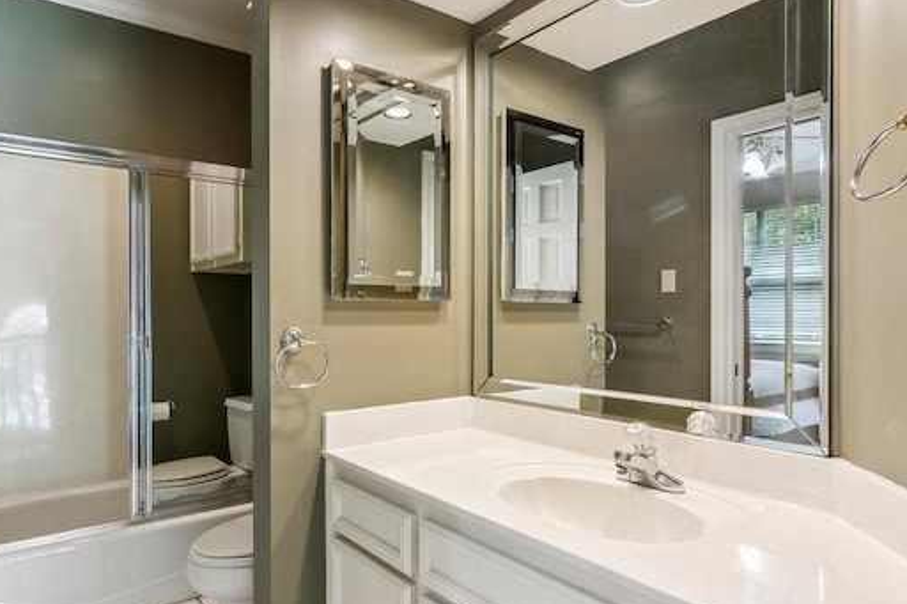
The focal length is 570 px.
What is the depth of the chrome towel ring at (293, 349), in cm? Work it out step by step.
Opposite edges: (295, 326), (295, 390)
True size ≈ 17.5 cm
Size in the image = 390 - 326 = 64 px
Depth = focal length × true size / size in the image = 570 × 17.5 / 64 = 155.9 cm
